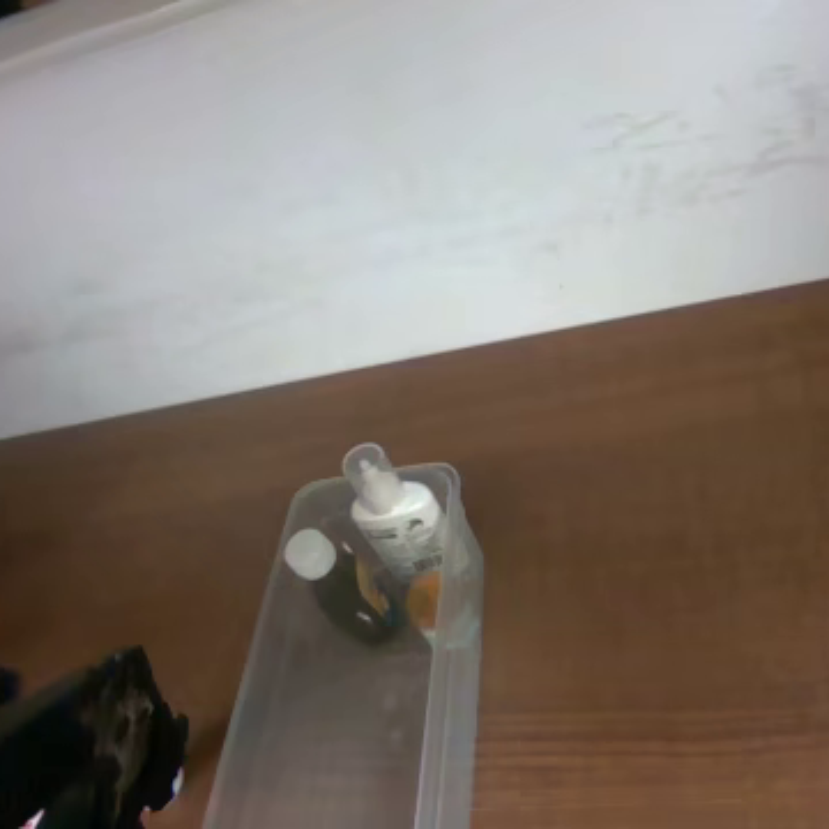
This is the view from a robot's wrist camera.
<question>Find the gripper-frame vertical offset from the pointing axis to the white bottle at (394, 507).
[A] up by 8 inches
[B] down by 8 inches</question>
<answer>[B] down by 8 inches</answer>
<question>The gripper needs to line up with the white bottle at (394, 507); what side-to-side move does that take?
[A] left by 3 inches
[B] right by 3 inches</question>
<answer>[A] left by 3 inches</answer>
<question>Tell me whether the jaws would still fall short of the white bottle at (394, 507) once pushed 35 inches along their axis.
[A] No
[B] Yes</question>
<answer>[A] No</answer>
